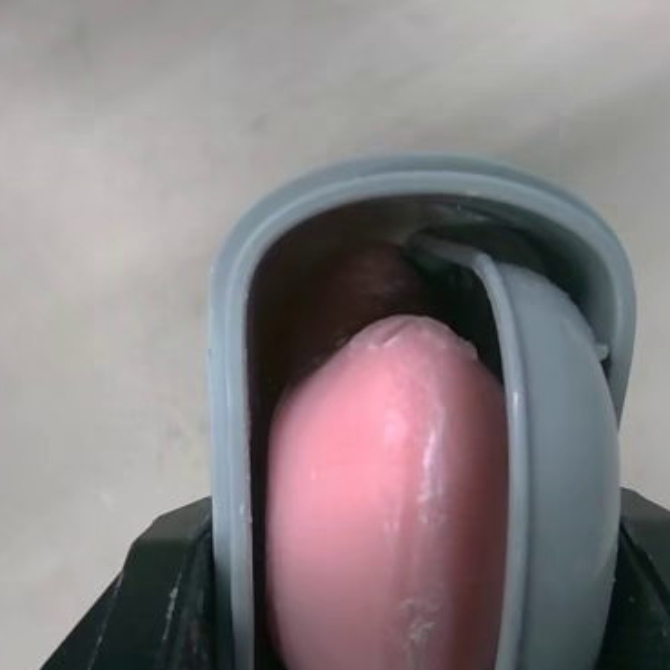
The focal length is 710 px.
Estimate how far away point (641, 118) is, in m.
0.198
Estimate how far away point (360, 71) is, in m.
0.211
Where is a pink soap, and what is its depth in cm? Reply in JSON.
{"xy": [389, 440], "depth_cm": 6.1}
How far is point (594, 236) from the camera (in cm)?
7.1
